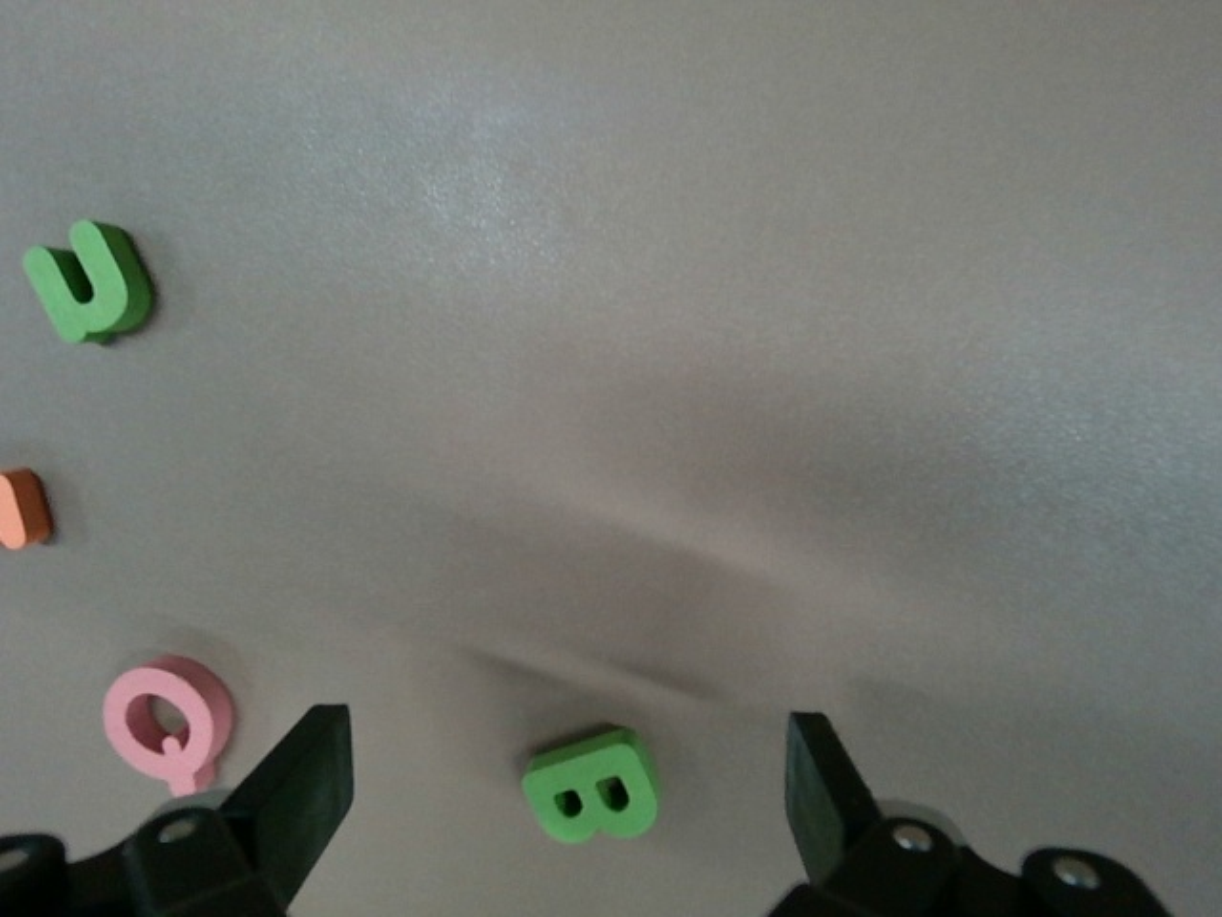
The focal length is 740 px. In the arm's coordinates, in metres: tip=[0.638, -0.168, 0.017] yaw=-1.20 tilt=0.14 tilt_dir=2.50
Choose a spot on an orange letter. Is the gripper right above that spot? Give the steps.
Orange letter: pixel (20, 507)
Spot straight below the gripper: (586, 700)
Gap right in the image: about -0.146 m
Gap up in the image: about 0.049 m
Image right, in the arm's axes = (cos(yaw), sin(yaw)) = (cos(-1.20), sin(-1.20)) = (0.362, -0.932)
Image up, in the arm's axes = (-sin(yaw), cos(yaw)) = (0.932, 0.362)
Move = gap right * image right + gap up * image up = -0.146 * (0.362, -0.932) + 0.049 * (0.932, 0.362) = (-0.007, 0.154) m
Target = tip + move = (0.638, -0.168) + (-0.007, 0.154) = (0.631, -0.014) m
Distance to move = sqrt((-0.007)^2 + 0.154^2) = 0.154 m
Lined up (within 0.02 m)? 0.154 >= 0.02, so no
